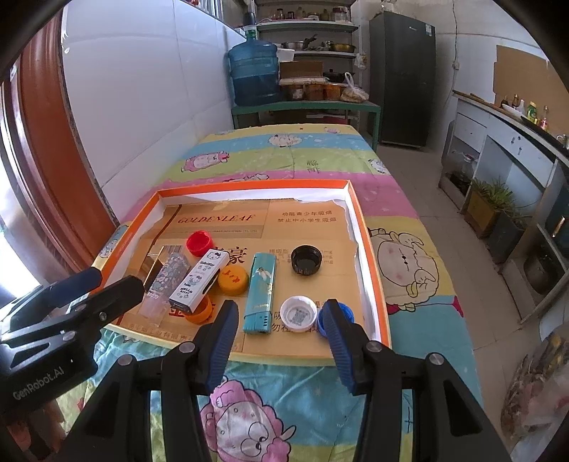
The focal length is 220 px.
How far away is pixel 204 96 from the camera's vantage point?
64.4 cm

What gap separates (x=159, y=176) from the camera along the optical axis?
443mm

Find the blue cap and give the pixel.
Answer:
(348, 311)

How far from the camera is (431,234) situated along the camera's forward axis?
96.9cm

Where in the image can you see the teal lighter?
(261, 293)

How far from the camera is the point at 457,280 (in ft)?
2.462

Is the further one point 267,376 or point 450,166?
point 450,166

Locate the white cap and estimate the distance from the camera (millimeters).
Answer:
[298, 313], 178 millimeters

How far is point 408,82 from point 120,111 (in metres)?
2.260

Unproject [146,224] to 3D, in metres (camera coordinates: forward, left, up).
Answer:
(0.280, 0.204, 0.036)

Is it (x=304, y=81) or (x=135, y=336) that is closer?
(x=135, y=336)

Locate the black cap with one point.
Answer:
(306, 261)

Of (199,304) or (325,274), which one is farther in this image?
(325,274)

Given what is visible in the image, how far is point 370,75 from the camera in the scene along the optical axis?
61.05 inches

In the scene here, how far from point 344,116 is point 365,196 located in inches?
69.32

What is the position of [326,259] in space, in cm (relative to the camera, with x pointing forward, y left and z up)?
(22.1, -4.5, -1.2)

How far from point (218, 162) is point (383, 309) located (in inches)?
17.23

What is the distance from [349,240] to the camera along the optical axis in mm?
237

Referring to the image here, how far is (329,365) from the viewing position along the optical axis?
0.148 m

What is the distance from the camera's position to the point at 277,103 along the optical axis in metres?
0.963

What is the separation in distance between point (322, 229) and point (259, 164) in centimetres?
22.7
